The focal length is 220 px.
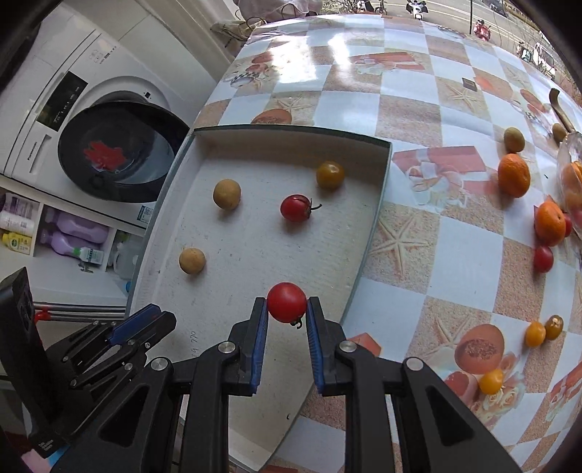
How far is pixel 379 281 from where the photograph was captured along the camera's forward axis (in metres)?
0.15

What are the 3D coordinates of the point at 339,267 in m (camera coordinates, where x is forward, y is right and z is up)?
(0.164, 0.040, -0.014)

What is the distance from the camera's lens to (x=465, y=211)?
136mm

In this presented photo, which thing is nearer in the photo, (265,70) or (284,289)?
(284,289)

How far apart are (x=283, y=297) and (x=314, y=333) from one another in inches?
1.13

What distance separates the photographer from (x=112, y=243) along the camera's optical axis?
748mm

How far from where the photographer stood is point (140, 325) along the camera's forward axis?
0.531ft

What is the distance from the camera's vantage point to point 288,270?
0.18 m

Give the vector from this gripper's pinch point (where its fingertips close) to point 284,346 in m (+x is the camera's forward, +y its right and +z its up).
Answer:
(0.036, -0.002, -0.041)

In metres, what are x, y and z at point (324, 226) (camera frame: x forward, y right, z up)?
(0.174, 0.031, 0.017)

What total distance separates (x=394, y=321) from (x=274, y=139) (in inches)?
7.23

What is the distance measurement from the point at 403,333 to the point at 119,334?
0.23 m

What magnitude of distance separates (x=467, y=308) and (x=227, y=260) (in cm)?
20.7

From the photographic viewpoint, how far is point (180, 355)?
0.20m

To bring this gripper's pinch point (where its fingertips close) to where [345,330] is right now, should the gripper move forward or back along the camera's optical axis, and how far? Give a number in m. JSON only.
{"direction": "forward", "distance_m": 0.026}

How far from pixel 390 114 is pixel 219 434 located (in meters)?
0.25

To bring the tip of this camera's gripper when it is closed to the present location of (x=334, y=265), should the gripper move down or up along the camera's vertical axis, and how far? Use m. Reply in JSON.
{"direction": "up", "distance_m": 0.024}

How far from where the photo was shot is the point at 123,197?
67.5cm

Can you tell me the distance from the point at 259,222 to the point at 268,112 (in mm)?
141

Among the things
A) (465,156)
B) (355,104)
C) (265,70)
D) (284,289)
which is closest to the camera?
(284,289)

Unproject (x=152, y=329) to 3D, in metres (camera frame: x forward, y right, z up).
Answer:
(0.149, -0.107, -0.065)

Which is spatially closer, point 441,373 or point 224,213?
point 441,373

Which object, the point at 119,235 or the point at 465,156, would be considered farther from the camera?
the point at 119,235

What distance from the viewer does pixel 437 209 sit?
0.478 feet

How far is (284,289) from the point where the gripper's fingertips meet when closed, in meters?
0.02

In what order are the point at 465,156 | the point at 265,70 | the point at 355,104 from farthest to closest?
the point at 265,70
the point at 355,104
the point at 465,156

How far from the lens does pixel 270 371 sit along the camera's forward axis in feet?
0.54
